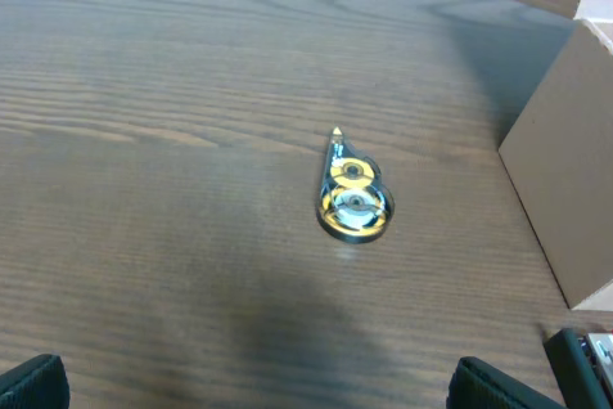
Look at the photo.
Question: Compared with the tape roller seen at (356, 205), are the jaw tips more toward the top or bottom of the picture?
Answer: bottom

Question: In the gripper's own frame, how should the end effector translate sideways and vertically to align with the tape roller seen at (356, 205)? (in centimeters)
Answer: right 6.3, then down 2.6

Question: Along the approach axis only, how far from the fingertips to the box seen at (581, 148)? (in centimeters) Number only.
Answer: 15.2

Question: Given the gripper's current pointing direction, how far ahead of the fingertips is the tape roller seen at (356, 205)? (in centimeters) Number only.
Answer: 16.8

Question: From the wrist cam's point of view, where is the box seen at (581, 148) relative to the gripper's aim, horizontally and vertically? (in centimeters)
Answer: right 17.9, then up 1.4

